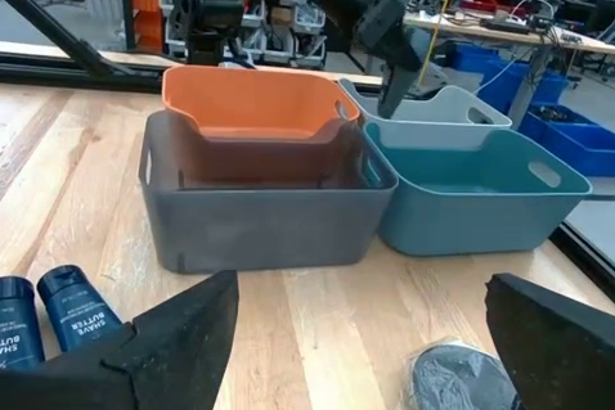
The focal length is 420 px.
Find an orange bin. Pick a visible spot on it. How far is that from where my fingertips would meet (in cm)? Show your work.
Where the fingertips would meet: at (359, 285), depth: about 10.9 cm
Orange bin: at (255, 118), depth: about 53.5 cm
Forward = object depth - fingertip depth = 53.5 - 10.9 = 42.6 cm
Right of the fingertips: about -9.3 cm
Down from the fingertips: about -14.2 cm
Total distance = sqrt(forward^2 + right^2 + down^2) = sqrt(42.6^2 + (-9.3)^2 + (-14.2)^2) = 45.9 cm
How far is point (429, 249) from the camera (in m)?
0.377
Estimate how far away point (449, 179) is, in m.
0.497
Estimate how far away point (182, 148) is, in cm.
39.2
